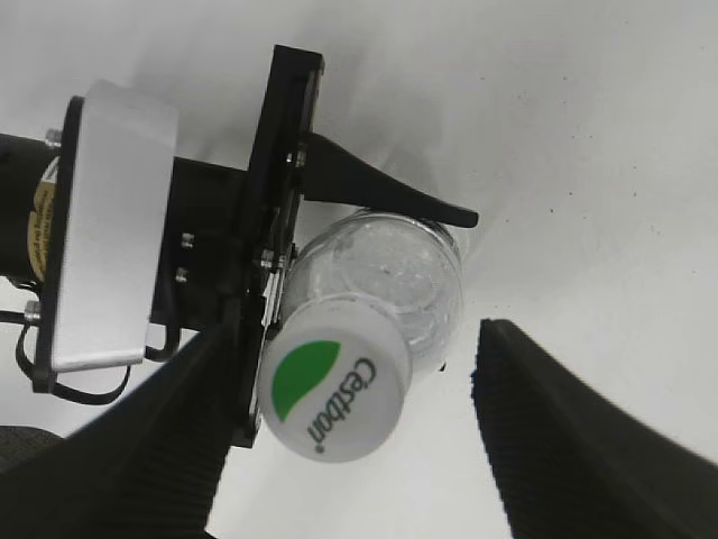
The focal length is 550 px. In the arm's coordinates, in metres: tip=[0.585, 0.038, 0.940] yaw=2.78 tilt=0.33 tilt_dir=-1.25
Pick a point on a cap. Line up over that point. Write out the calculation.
Cap: at (332, 383)
Spot straight below the gripper: (356, 364)
Gap right in the picture: about -0.003 m
Gap up in the picture: about -0.001 m
Picture right, in the arm's axes = (cos(yaw), sin(yaw)) = (cos(2.78), sin(2.78)) = (-0.935, 0.354)
Picture up, in the arm's axes = (-sin(yaw), cos(yaw)) = (-0.354, -0.935)
Move = gap right * picture right + gap up * picture up = -0.003 * (-0.935, 0.354) + (-0.001) * (-0.354, -0.935) = (0.003, 0.000) m
New position = tip + move = (0.585, 0.038) + (0.003, 0.000) = (0.588, 0.038) m
Distance to move = sqrt(0.003^2 + 0.000^2) = 0.003 m
Lined up before the move (within 0.02 m)? 0.003 < 0.02, so yes
